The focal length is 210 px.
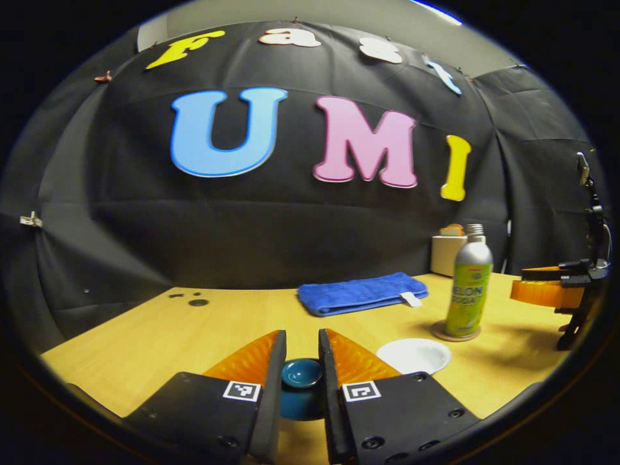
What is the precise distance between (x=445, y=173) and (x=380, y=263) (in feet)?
1.585

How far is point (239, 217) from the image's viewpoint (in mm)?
529

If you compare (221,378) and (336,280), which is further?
(336,280)

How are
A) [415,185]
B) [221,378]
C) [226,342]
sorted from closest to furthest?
1. [221,378]
2. [226,342]
3. [415,185]

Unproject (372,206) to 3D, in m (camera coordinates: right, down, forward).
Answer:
(0.195, -0.093, 0.619)

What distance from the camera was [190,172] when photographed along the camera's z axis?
453mm

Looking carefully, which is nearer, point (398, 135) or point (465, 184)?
point (398, 135)

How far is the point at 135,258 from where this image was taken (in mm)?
453

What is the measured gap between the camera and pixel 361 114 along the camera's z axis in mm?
531

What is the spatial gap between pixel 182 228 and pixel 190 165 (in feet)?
0.640

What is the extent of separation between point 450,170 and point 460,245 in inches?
13.53

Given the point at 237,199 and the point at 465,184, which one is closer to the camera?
the point at 237,199

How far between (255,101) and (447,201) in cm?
79.1

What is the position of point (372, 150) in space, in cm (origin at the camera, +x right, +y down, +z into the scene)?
(19.5, -28.4, 56.8)

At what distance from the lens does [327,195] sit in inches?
22.62

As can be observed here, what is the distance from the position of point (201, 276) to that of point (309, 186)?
43.3 centimetres

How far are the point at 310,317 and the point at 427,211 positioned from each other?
1.951ft

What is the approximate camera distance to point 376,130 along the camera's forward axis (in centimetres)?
55.4

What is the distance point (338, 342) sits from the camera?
112 mm

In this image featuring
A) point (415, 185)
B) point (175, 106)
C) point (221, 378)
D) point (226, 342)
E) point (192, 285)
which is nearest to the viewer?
point (221, 378)

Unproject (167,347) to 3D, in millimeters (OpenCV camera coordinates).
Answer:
(-219, 202, 215)

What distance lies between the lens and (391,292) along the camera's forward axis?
48.3 centimetres

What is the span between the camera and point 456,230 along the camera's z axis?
0.637 m
